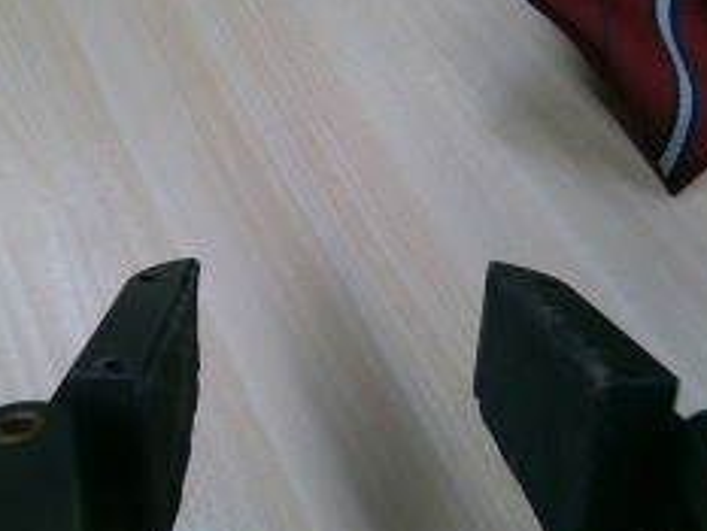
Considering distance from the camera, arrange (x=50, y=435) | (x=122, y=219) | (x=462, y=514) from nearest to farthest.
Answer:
1. (x=50, y=435)
2. (x=462, y=514)
3. (x=122, y=219)

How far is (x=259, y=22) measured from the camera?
0.585 ft

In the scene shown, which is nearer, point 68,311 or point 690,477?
point 690,477

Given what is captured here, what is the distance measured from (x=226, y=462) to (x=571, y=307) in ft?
0.299

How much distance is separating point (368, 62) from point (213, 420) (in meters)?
0.099

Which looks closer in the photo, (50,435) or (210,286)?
(50,435)

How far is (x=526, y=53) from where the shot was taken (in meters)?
0.172

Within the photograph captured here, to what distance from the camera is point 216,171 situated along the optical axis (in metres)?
0.167

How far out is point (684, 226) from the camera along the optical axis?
0.158 m

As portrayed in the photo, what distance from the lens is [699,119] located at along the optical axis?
15.1 centimetres

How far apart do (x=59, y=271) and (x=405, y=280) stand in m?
0.087

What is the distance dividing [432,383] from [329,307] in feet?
0.095

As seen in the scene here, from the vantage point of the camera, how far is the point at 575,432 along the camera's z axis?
0.254 ft

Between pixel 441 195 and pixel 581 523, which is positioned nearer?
pixel 581 523

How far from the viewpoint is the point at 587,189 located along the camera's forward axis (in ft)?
0.530

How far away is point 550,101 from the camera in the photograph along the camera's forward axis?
16.8 centimetres

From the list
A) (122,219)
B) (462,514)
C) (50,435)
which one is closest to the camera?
(50,435)

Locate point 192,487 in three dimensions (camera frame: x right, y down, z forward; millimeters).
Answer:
(-37, 50, 146)

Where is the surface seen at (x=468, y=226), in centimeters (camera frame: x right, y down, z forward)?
(2.7, -0.9, 16.0)

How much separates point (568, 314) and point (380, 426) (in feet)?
0.238

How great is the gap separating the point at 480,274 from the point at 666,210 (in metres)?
0.044

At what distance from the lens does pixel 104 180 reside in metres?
0.168

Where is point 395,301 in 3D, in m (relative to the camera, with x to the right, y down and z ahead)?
(0.009, 0.008, 0.156)
